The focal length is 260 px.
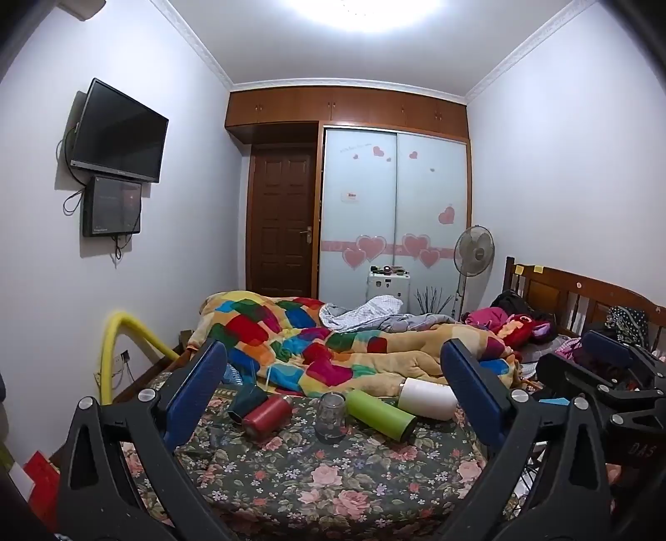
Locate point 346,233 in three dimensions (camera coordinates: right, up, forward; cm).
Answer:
(12.2, 33.0, 241.1)

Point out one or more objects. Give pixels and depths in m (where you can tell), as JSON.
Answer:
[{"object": "yellow tube", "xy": [119, 320], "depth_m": 1.003}, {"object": "patchwork quilt", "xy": [325, 346]}, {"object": "wooden headboard", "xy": [583, 291]}, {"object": "dark teal cup", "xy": [247, 400], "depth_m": 0.478}, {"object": "green bottle", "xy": [381, 414], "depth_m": 0.458}, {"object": "red bottle", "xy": [267, 416], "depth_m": 0.449}]

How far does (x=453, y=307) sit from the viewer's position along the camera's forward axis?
2.370 m

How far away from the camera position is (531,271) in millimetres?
1315

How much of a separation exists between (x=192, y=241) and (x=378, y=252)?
5.549 feet

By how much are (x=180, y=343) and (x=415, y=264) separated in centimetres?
222.5

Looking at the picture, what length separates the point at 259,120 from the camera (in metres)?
2.227

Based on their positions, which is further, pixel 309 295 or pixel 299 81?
pixel 309 295

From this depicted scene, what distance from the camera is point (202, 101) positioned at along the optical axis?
1.683 meters

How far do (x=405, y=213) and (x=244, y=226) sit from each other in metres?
1.914

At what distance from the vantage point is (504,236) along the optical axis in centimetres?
173.2

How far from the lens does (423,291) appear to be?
2.426m

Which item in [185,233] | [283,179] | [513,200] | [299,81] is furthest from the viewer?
[283,179]

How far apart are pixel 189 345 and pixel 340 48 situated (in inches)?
93.15

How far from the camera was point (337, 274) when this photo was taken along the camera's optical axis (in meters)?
2.462

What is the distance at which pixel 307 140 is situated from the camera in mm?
2746

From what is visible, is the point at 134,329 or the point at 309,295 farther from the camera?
the point at 309,295

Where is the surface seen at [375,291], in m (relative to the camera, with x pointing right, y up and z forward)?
(0.347, -0.198, 2.119)
